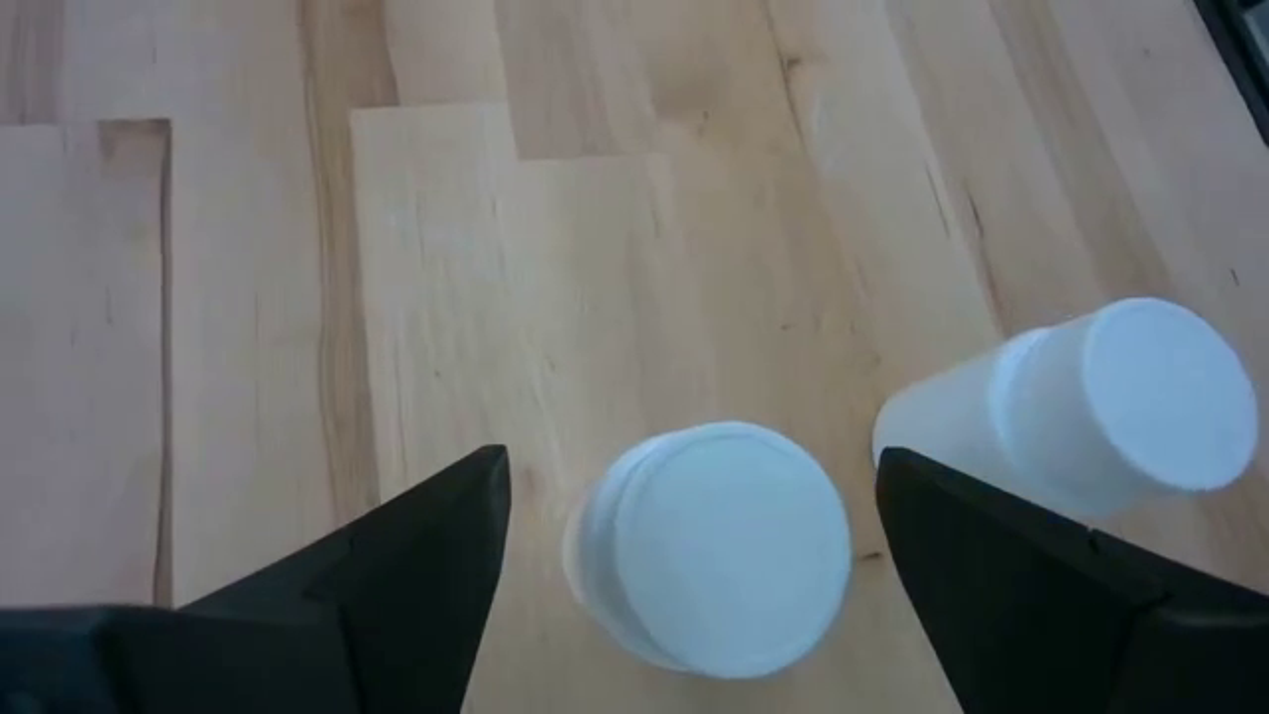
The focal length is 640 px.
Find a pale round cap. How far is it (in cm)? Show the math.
Location: (734, 534)
Edges: (615, 550), (849, 550)
Size in pixels = 849 - 615 = 234 px
Actual size ≈ 3.4 cm
Depth = focal length * actual size / size in pixels = 640 * 3.4 / 234 = 9.3 cm
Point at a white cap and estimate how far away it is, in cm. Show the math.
Location: (1131, 423)
Edges: (1103, 309), (1147, 497)
Size in pixels = sqrt((1147 - 1103)^2 + (497 - 309)^2) = 193 px
Actual size ≈ 3.4 cm
Depth = focal length * actual size / size in pixels = 640 * 3.4 / 193 = 11.3 cm
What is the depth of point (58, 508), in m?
0.137
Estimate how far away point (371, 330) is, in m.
0.160
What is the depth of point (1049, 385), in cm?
11.6
